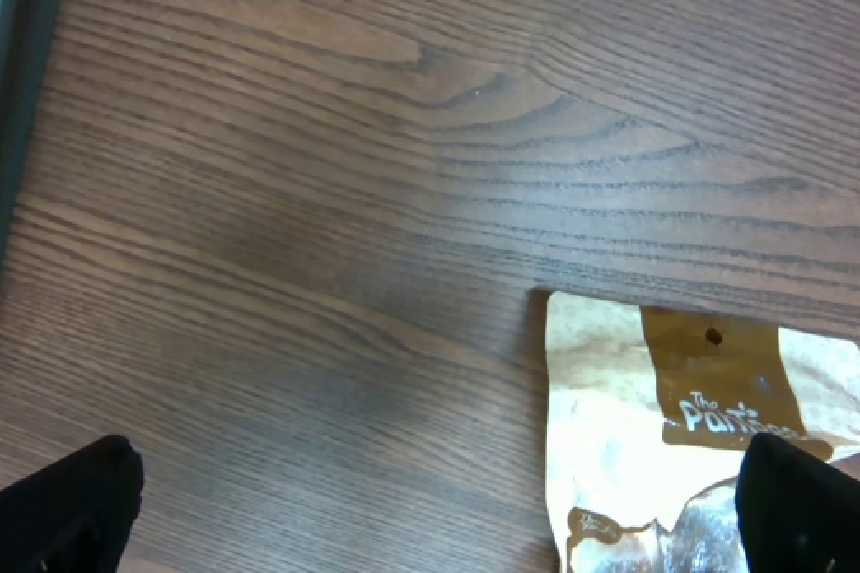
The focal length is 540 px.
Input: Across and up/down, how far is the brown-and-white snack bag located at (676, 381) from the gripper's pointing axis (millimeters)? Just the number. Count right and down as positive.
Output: [+115, +76]
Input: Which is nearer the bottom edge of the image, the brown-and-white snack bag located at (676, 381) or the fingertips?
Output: the fingertips
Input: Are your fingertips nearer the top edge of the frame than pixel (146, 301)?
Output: no
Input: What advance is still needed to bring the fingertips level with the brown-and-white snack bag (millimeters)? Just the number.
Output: 126
